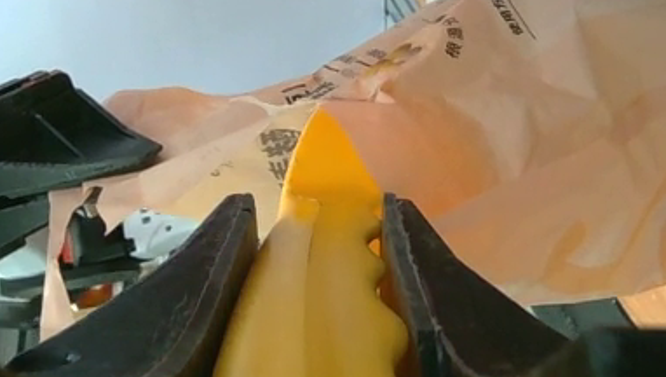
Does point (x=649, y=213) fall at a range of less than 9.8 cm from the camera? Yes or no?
No
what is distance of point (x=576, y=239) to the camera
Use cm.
23.8 cm from the camera.
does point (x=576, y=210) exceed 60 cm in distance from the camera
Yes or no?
No
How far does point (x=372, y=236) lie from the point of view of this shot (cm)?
Somewhere near 12.6 cm.
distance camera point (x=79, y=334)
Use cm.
Looks like 7.8 cm.
